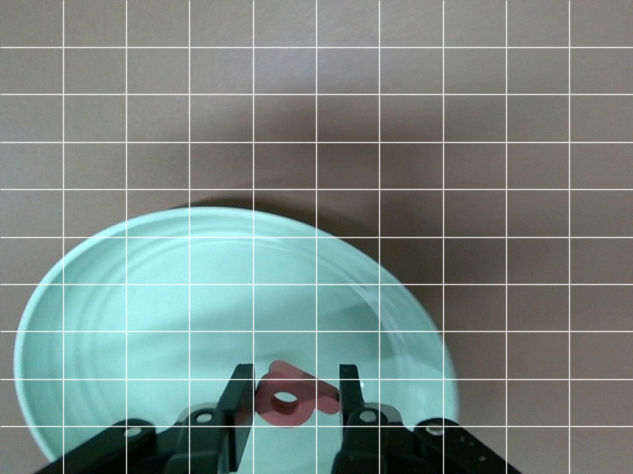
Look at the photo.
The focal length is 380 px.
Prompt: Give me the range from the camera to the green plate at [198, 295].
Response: 0.174 meters.

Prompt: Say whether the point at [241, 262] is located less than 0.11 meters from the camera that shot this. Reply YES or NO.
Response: NO.

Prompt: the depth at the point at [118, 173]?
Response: 0.164 meters.

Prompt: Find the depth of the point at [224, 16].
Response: 0.142 meters.

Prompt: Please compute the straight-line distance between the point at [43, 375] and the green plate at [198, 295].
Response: 0.082 meters.

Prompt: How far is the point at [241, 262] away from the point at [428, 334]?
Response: 0.084 meters.

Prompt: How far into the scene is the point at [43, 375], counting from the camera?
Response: 0.176 meters.

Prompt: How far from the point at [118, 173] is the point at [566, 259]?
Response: 0.200 meters.

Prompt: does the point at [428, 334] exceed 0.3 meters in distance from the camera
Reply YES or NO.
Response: NO.

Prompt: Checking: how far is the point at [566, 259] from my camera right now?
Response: 0.169 meters.

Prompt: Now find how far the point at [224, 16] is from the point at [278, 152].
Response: 0.053 meters.

